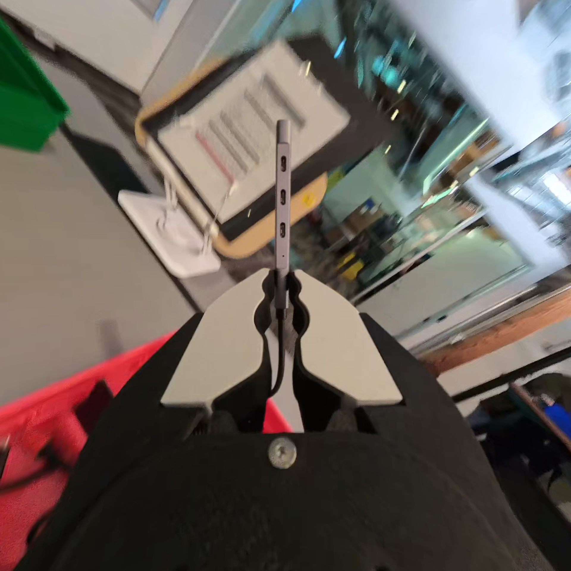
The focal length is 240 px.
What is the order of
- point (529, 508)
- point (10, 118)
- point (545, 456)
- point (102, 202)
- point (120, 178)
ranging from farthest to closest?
point (545, 456) → point (529, 508) → point (120, 178) → point (102, 202) → point (10, 118)

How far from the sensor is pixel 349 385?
0.07 m

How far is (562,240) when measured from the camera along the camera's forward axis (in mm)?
2873

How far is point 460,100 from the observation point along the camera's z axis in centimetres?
315.8

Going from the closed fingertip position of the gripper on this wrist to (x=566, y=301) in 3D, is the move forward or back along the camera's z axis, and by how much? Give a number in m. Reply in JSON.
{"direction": "forward", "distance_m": 1.931}

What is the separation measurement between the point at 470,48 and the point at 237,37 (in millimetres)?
2390

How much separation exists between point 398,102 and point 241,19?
9.988 ft

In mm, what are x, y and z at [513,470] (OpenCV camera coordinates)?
(787, 637, 826)

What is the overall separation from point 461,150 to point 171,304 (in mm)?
4953

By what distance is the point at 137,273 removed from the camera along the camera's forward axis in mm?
416

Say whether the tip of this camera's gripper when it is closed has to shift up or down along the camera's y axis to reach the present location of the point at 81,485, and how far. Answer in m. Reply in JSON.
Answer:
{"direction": "down", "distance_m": 0.048}

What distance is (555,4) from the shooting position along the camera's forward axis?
5.109 ft

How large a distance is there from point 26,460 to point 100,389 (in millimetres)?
83

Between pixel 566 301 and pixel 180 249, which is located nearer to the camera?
pixel 180 249

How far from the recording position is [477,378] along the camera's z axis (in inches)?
161.16

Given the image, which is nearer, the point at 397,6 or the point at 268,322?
the point at 268,322

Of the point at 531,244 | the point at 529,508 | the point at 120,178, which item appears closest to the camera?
the point at 120,178

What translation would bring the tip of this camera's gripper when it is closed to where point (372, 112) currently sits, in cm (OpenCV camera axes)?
(17.6, -34.0, 33.6)

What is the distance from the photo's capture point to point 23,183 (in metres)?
0.36

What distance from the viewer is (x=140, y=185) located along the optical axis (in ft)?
1.89

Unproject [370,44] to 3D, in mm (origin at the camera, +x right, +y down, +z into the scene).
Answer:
(1227, -3467, 3450)

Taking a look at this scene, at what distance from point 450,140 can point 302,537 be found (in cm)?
491.4

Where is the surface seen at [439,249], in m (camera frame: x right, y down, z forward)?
(2.633, -0.611, 4.083)

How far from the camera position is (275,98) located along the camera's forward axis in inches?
17.02

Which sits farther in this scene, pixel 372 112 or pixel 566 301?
pixel 566 301

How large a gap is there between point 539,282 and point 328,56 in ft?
15.32

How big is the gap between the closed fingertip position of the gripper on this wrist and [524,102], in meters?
3.03
